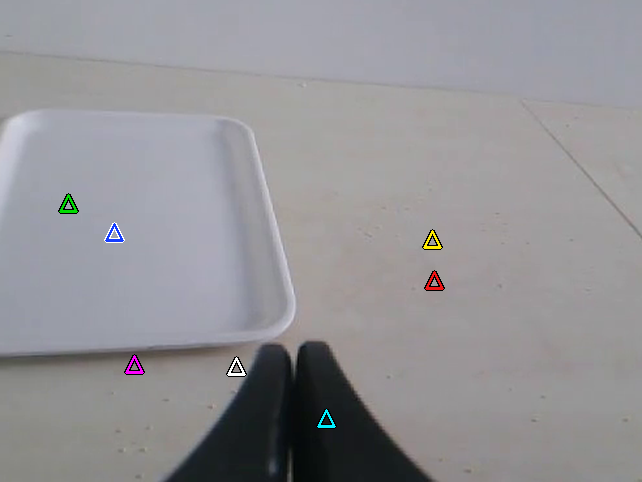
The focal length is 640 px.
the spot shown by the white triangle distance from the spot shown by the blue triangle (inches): 5.6
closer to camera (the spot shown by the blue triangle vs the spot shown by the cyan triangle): spot shown by the cyan triangle
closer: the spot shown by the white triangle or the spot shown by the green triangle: spot shown by the white triangle
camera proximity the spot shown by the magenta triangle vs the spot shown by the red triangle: spot shown by the magenta triangle
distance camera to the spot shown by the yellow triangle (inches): 19.3
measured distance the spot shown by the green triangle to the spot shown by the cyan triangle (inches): 16.0
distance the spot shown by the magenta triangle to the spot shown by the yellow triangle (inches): 9.6
